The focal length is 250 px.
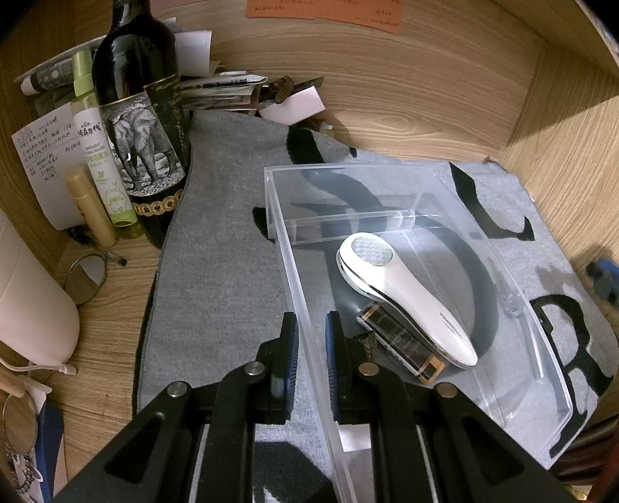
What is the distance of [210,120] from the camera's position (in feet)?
0.662

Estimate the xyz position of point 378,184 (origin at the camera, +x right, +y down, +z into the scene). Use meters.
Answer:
(0.065, -0.063, 0.229)

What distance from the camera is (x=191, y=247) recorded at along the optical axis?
0.223 meters

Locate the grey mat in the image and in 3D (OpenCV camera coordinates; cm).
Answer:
(215,253), at (-8.8, 0.2, 22.6)

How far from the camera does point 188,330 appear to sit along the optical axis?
0.177m

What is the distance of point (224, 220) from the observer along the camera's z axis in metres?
0.246

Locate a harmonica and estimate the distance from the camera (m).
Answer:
[401, 346], 0.170 m

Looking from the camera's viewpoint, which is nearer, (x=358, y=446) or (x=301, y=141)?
(x=358, y=446)

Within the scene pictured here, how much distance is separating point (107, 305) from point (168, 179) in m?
0.140

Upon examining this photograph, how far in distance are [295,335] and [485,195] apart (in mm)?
397

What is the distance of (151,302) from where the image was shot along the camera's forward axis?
19.4 cm

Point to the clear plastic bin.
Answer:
[533,352]

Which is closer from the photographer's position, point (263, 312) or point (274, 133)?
point (263, 312)

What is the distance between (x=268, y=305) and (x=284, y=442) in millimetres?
108

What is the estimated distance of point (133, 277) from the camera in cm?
21.1

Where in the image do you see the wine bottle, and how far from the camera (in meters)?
(144, 125), 0.136 meters

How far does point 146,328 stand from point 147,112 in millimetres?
172

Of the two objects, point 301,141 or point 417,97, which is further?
point 417,97

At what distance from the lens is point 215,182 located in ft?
0.766

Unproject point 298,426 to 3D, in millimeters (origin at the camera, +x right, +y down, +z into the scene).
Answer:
(-7, 115, 138)

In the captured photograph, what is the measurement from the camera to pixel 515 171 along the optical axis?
0.387m
